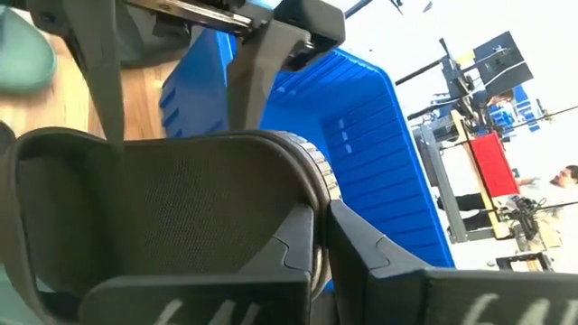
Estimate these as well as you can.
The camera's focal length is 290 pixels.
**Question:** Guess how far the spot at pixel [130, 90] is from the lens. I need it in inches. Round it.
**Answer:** 17 in.

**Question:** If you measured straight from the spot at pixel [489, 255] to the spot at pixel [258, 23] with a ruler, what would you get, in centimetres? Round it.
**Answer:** The distance is about 344 cm.

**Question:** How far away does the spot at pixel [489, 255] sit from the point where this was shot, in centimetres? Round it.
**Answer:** 284 cm, roughly.

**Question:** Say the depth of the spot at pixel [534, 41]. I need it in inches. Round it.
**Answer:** Somewhere near 138 in.

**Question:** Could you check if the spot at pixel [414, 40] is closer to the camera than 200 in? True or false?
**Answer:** true

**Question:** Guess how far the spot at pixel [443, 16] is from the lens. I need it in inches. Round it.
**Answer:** Approximately 155 in.

